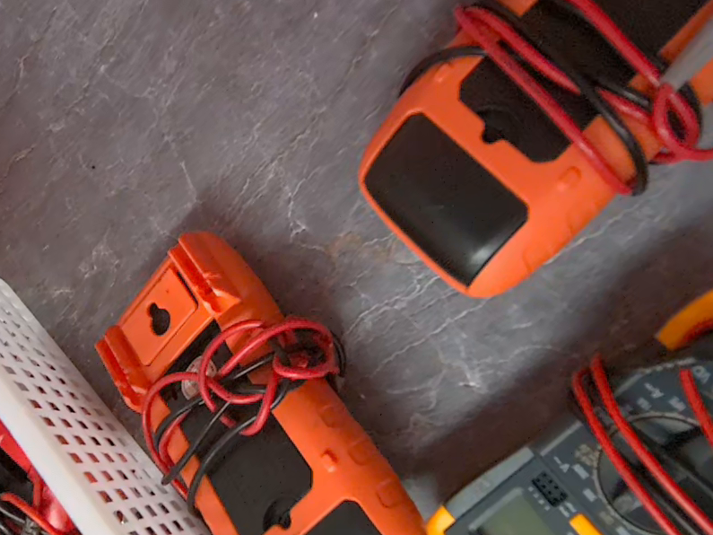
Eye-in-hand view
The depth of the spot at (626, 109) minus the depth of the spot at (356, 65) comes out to -77 mm.
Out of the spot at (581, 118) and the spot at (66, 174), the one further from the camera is the spot at (66, 174).
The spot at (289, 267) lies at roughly 296 mm from the camera.
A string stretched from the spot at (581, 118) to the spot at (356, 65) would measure 111 mm.
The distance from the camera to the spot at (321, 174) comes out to 294 mm.
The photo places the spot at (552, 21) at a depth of 229 mm.
